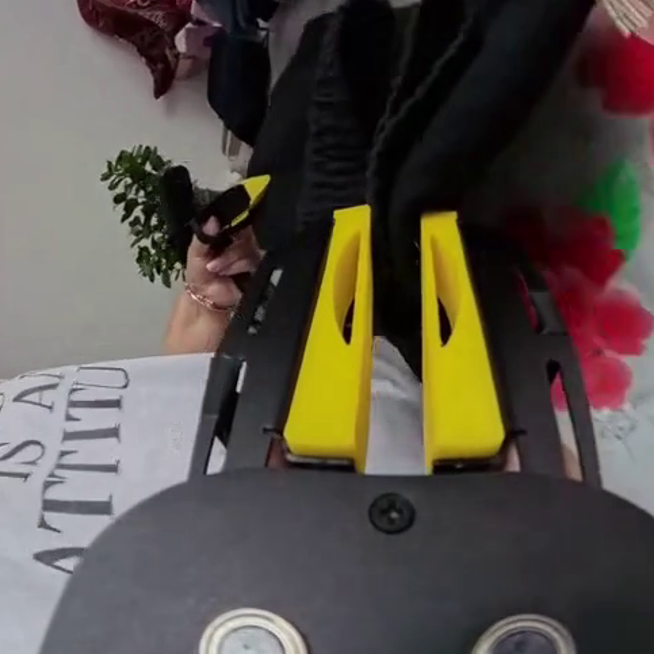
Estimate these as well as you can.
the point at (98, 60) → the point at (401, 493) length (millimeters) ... 1638
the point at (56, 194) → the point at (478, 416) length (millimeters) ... 1601
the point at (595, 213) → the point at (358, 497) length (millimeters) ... 167
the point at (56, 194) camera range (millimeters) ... 1184
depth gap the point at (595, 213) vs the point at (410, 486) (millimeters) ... 89
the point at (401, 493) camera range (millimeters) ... 55
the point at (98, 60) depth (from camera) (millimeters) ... 1047
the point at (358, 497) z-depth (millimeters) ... 55
